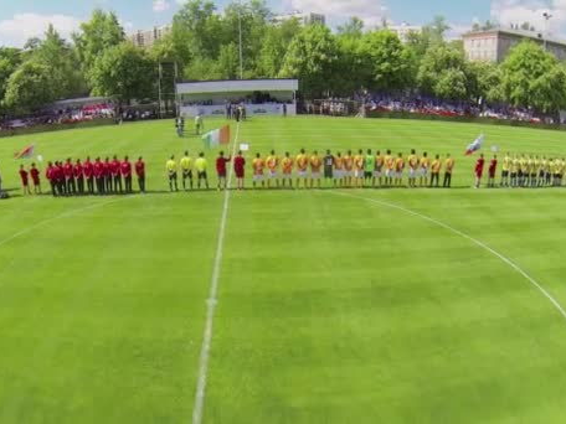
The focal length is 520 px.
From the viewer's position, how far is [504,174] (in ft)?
94.4

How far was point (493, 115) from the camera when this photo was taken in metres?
62.2

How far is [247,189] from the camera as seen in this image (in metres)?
25.5

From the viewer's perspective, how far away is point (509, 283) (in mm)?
17289

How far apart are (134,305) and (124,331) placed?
49.5 inches

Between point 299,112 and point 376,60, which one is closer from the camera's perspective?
point 299,112

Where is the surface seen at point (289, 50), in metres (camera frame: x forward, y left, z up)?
(70.93, -0.90, 22.20)

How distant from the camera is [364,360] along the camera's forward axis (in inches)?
507

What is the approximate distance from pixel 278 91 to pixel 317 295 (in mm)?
46206

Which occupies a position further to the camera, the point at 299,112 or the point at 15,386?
the point at 299,112

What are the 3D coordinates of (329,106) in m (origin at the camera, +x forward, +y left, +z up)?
(59.11, -5.25, 12.07)

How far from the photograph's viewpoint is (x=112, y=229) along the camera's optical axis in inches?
796

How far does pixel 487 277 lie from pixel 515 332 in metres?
3.08

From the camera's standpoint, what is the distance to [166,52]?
2976 inches

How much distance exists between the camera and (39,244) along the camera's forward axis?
1910 centimetres

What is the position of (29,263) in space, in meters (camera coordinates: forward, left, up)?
(17.62, 8.90, -1.81)

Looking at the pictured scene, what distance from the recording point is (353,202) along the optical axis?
2375 cm

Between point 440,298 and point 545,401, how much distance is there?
4.20m

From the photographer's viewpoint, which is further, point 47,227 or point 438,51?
point 438,51

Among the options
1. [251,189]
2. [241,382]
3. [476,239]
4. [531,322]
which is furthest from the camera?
[251,189]

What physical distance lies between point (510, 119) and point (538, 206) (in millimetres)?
40055

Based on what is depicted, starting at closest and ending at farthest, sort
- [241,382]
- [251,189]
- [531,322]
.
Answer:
[241,382]
[531,322]
[251,189]

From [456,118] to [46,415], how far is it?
5652 centimetres
